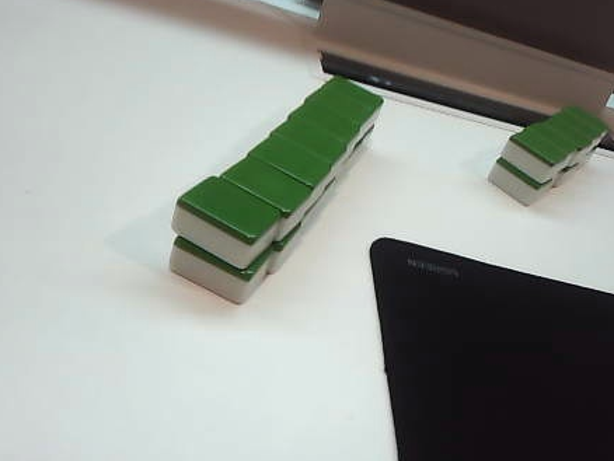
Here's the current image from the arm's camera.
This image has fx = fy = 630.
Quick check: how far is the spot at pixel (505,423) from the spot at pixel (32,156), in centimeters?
29.9
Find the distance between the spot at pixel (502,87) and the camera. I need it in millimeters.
729
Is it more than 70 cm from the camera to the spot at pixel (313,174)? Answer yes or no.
no
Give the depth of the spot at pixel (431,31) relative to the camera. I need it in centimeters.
68.3
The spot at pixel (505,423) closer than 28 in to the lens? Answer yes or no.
yes
